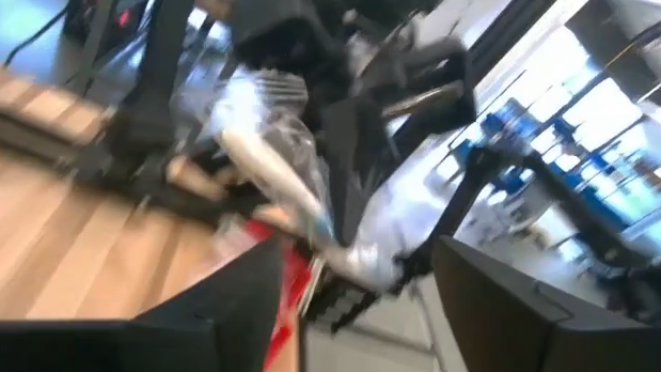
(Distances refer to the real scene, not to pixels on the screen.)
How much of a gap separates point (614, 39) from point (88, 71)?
17.577 ft

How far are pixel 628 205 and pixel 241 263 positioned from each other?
18.666 ft

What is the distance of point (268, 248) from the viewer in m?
0.092

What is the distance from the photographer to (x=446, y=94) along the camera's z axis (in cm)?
21.0

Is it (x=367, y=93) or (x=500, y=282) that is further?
(x=367, y=93)

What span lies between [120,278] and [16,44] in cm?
215.7

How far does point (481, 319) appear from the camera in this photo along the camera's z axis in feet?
0.257

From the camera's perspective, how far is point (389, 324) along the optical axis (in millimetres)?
2127

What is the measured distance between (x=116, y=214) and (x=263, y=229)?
24.1 centimetres

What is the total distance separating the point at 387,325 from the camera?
210.6 centimetres

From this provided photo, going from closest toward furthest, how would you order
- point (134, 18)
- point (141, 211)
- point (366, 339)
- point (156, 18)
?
point (156, 18), point (141, 211), point (366, 339), point (134, 18)

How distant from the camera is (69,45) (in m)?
2.123

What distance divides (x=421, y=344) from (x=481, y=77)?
2.074 meters

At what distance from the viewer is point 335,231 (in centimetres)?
17.2

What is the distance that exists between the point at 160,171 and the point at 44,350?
25.00 inches

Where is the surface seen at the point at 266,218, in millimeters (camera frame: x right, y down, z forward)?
(-132, 67, 715)

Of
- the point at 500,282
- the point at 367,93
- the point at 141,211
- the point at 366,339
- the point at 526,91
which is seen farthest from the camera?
the point at 526,91

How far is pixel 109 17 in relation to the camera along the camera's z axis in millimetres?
1554

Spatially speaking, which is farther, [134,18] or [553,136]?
[553,136]

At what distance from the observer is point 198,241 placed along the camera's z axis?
60.8cm

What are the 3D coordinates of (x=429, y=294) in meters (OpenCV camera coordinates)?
(0.766, 0.836, 2.646)

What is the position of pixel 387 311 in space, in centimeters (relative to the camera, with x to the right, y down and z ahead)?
(36.2, 80.1, 219.3)

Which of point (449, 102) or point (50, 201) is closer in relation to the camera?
point (449, 102)
